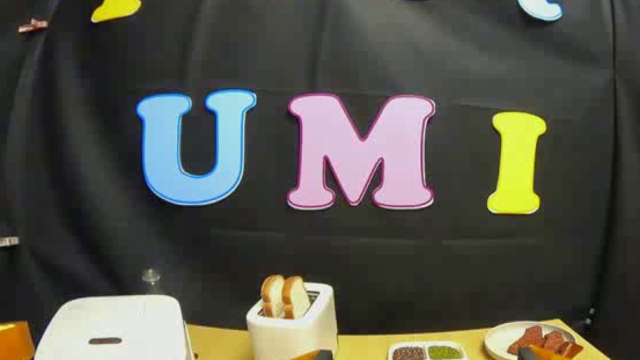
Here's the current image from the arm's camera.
Pixel 232,127 and pixel 605,339: distance in mm? Roughly is fine. Answer: 1294
How far away from the viewer does pixel 605,339 sit in mm? Roughly is fine. Answer: 794
What is the depth value of pixel 293,52 in mm? Roughly is fine. Answer: 888
